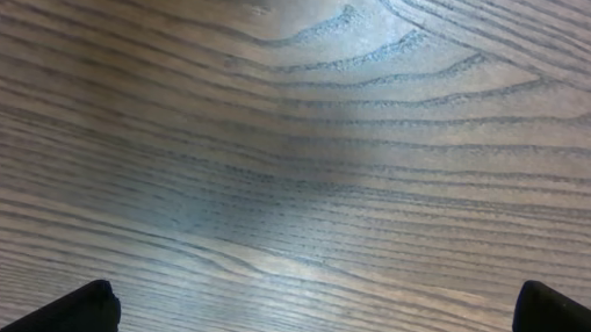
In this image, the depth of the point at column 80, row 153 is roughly 167 mm.
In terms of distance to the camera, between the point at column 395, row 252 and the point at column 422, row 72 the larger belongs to the point at column 395, row 252.
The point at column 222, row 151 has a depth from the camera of 170 mm.
